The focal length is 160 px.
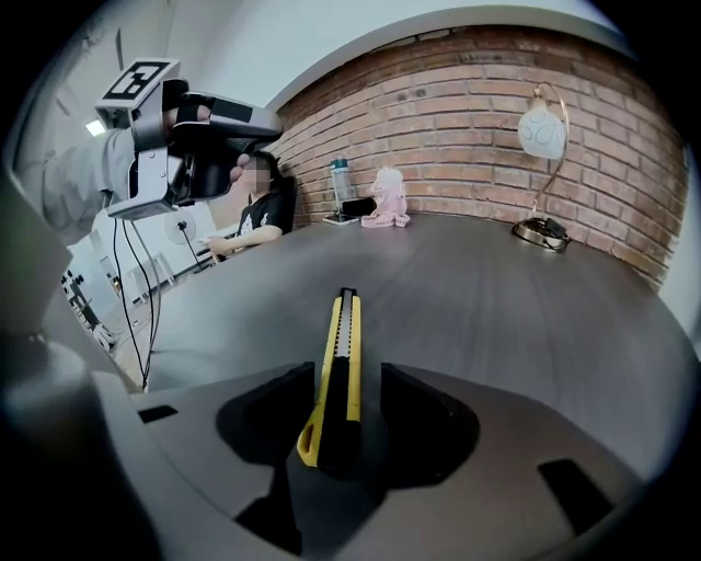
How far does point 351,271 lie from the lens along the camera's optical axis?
25.0 cm

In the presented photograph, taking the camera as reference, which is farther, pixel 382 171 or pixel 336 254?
pixel 382 171

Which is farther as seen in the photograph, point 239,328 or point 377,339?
point 239,328

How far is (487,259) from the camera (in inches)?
8.90

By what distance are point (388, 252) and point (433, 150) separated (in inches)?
18.42

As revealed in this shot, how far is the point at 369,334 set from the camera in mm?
141

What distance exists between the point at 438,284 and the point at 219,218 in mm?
3350

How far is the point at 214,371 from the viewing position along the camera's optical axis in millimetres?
119

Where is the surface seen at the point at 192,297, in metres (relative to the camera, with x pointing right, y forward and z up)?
(-0.288, 0.243, -0.027)

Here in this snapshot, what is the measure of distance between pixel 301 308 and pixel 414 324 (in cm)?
12.4

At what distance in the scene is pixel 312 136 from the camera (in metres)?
0.673

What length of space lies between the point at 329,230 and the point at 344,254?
0.724 ft

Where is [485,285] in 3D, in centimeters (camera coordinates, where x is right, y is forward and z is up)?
(17.6, 17.2, -0.3)

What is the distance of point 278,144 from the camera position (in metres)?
0.827

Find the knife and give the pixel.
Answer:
(341, 357)

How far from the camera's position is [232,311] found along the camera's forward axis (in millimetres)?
201

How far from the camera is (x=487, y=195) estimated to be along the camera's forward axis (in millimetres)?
396

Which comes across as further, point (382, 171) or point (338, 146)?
point (338, 146)
